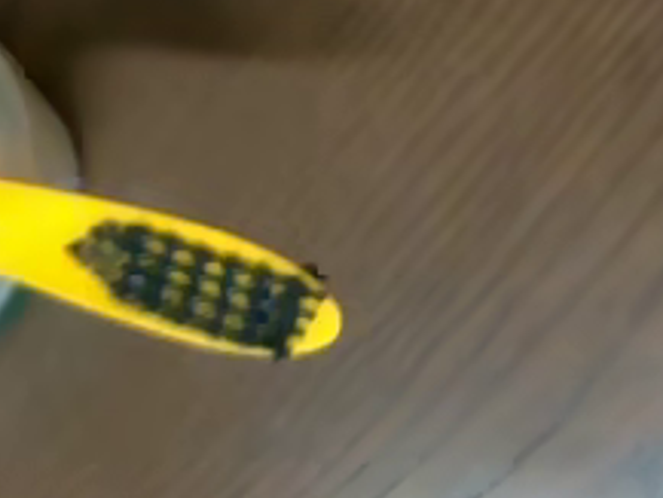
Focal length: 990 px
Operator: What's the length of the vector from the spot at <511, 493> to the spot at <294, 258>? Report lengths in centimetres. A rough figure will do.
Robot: 8 cm
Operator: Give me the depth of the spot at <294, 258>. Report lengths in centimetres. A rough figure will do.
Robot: 26 cm
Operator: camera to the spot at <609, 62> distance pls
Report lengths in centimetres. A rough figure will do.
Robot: 24 cm
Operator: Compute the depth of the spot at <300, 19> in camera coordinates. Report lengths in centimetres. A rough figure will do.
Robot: 26 cm
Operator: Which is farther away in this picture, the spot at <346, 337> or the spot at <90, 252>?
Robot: the spot at <346, 337>
